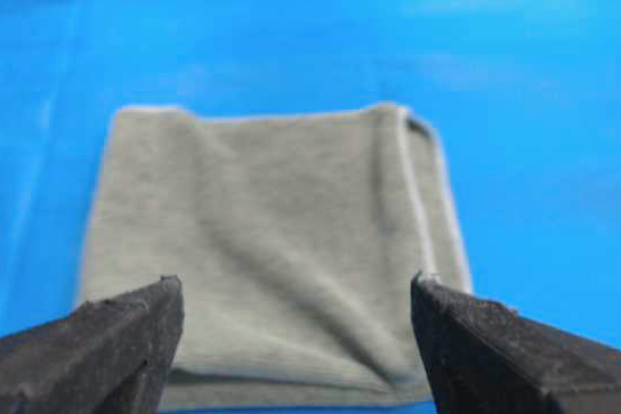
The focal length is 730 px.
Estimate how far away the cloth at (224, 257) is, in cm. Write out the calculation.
Actual span: about 23.4 cm
Endpoints: (86, 259), (462, 254)
Span in the image = sqrt((462 - 86)^2 + (259 - 254)^2) = 376 px
Distance = focal length * actual span / span in the image = 730 * 23.4 / 376 = 45.4 cm
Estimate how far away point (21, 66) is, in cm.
64.3
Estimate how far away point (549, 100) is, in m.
0.559
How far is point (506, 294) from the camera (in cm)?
44.4
